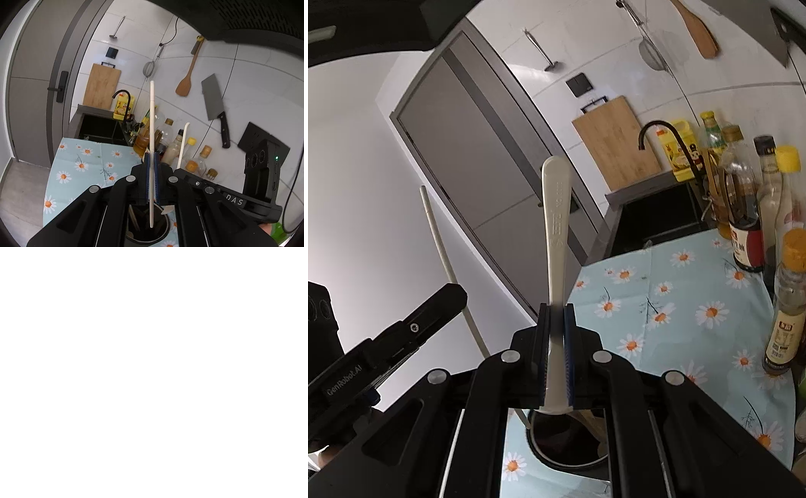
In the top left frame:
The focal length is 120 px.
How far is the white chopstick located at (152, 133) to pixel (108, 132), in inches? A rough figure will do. around 38 in
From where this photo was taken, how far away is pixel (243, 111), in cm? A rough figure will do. around 30 cm
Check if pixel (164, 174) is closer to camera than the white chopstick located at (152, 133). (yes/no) yes
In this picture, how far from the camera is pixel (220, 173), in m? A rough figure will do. around 0.34 m
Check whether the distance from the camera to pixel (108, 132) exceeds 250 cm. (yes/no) no
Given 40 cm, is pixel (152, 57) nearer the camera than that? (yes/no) no
